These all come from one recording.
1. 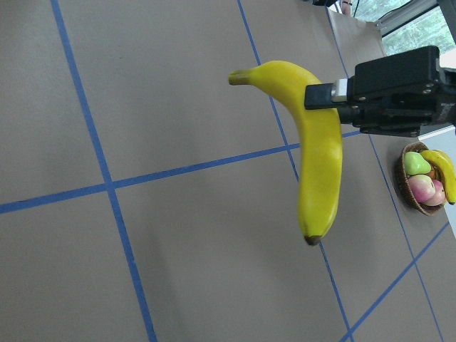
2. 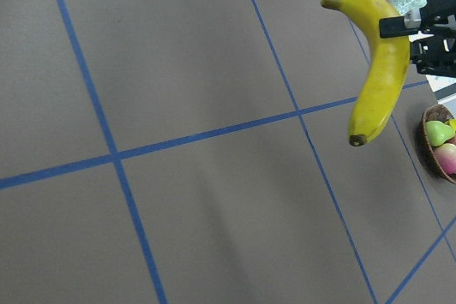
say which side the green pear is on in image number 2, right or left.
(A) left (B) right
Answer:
B
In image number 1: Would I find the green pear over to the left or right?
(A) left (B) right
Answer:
B
